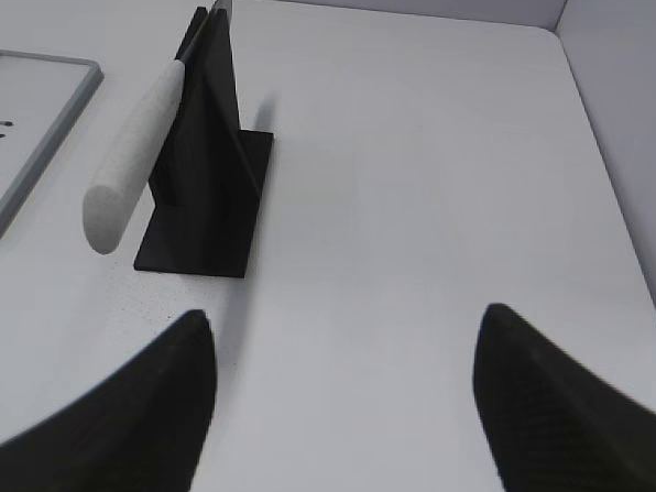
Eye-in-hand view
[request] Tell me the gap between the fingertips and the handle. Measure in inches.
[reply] Measured from the fingertips, the handle is 6.6 inches away.
